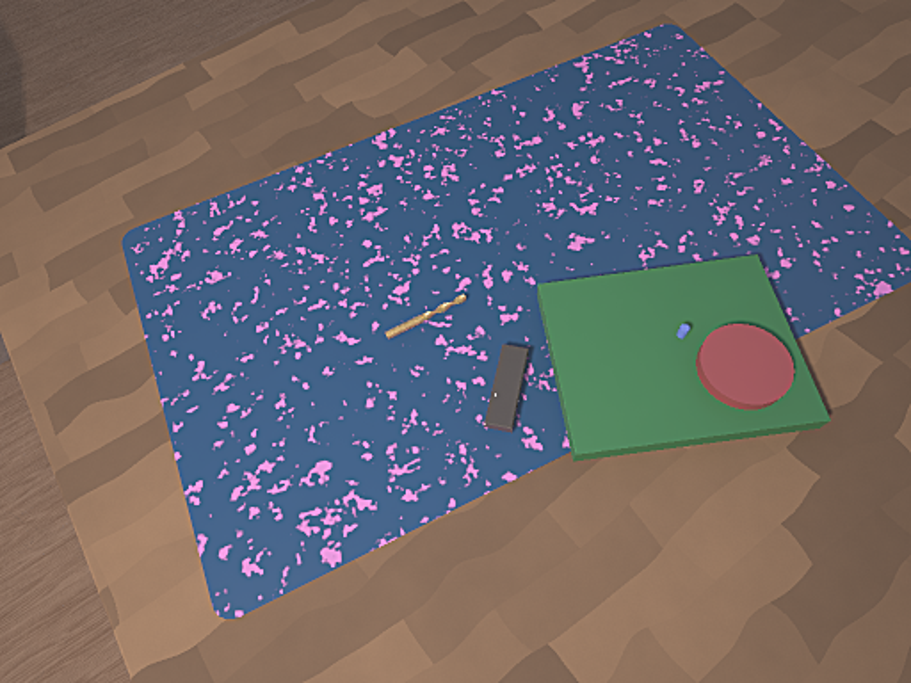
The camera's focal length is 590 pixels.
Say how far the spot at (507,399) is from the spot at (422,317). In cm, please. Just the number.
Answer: 8.1
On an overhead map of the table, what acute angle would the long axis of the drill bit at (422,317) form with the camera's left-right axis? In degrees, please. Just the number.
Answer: 28
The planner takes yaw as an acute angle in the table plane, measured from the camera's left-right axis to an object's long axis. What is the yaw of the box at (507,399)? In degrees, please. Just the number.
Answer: 76
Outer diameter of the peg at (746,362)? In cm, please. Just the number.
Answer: 5.2
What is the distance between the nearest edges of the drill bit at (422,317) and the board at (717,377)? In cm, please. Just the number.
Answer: 4.8
